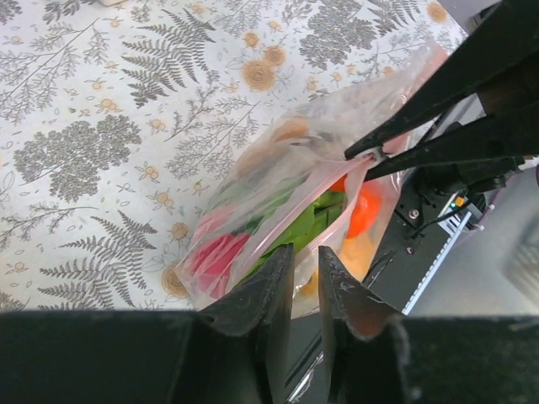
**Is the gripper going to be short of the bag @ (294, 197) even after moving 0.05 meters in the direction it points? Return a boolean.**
False

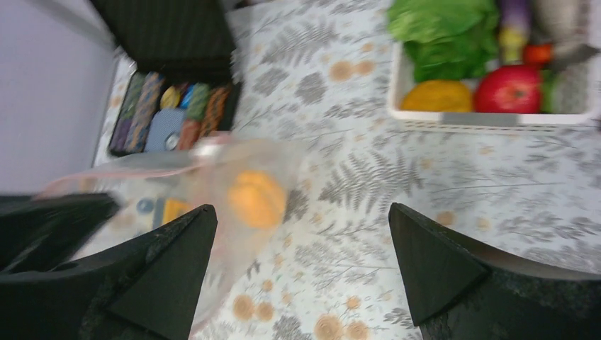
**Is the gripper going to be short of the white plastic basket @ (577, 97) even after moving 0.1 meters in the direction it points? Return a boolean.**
True

